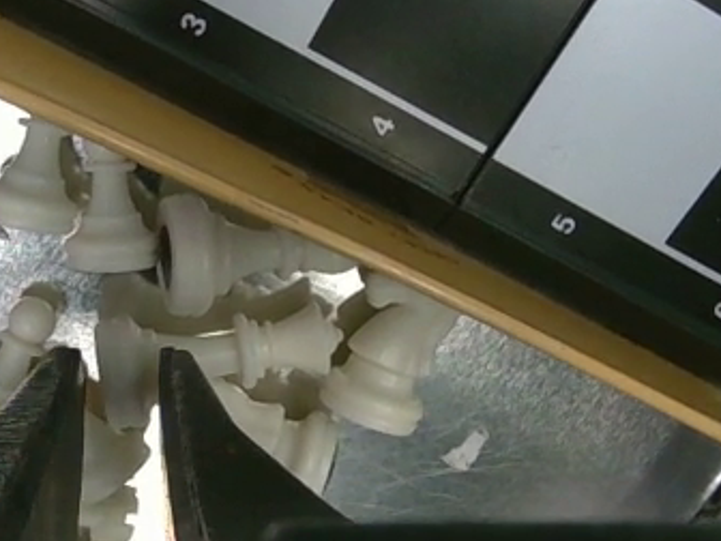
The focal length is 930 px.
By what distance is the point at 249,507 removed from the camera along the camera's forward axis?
8.3 centimetres

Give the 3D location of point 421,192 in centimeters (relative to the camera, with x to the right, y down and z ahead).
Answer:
(0.9, -1.2, 14.6)

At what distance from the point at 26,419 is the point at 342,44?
0.226 feet

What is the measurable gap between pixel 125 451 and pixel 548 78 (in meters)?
0.089

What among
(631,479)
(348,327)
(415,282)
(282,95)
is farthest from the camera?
(631,479)

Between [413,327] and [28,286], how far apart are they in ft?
0.214

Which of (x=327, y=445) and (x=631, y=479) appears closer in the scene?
(x=327, y=445)

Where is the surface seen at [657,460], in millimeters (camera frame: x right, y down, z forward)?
(54, 35, 188)

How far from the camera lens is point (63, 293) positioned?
155mm

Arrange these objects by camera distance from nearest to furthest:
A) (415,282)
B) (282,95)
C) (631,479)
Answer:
(415,282), (282,95), (631,479)

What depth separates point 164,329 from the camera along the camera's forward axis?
148 mm

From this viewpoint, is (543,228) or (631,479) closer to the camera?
(543,228)

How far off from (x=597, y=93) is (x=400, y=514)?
0.086m

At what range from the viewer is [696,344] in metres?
0.164

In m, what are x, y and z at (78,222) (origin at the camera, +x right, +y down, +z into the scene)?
(-0.044, -0.008, 0.141)

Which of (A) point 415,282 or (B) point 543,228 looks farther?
(B) point 543,228

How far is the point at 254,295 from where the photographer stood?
156 millimetres

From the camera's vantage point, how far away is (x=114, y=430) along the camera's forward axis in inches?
5.95

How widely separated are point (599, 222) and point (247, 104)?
0.058m

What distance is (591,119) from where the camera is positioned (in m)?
0.146

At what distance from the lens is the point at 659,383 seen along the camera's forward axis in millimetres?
136

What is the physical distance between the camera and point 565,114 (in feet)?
0.477

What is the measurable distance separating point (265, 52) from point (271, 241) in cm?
2.9
